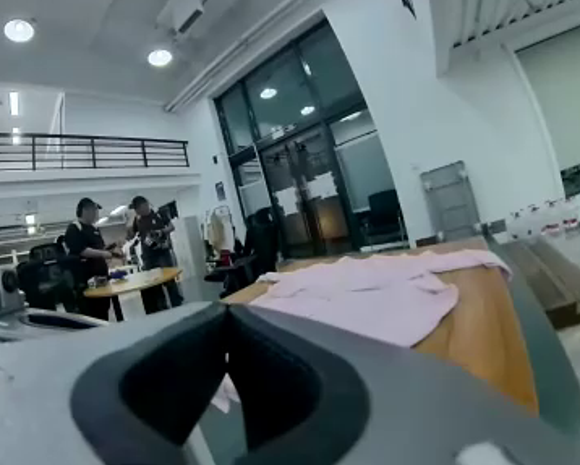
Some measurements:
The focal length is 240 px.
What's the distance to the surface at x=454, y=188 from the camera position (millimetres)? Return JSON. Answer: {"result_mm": 3301}
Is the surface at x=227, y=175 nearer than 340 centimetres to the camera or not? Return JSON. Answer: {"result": false}
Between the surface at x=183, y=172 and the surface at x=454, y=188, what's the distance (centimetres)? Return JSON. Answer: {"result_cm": 563.9}
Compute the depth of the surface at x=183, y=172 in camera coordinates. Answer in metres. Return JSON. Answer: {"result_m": 5.650}
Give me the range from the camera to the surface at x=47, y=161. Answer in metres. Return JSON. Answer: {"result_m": 3.083}
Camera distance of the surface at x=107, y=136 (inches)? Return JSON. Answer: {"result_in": 164.3}
